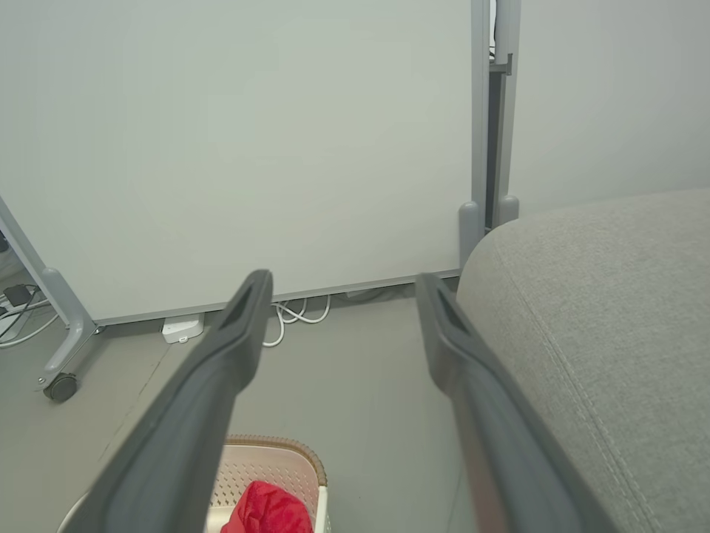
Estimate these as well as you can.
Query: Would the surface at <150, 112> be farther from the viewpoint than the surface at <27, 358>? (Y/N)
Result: N
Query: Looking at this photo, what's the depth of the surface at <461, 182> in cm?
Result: approx. 72.6 cm
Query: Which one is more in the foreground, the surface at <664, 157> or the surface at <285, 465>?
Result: the surface at <285, 465>
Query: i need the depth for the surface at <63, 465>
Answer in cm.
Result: approx. 65.1 cm
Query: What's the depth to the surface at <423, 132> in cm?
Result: approx. 67.0 cm
